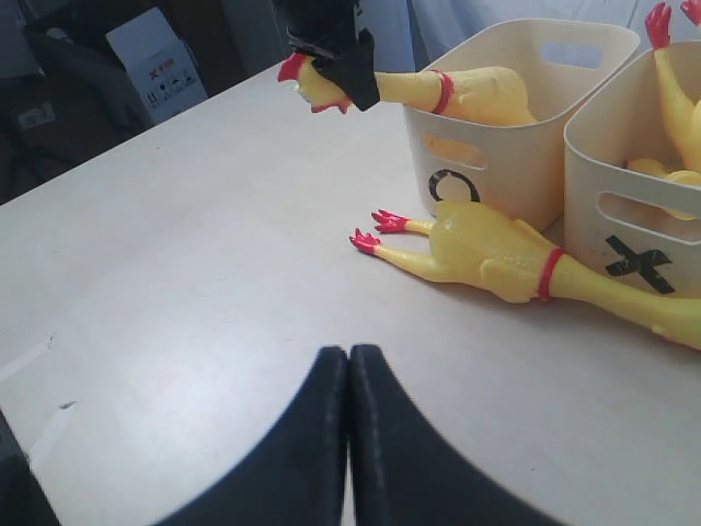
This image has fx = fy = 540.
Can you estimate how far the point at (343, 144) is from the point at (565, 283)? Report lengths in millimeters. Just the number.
430
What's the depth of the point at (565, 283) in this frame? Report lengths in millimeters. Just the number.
457
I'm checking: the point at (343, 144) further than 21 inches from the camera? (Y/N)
Y.
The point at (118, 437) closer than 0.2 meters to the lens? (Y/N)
N.
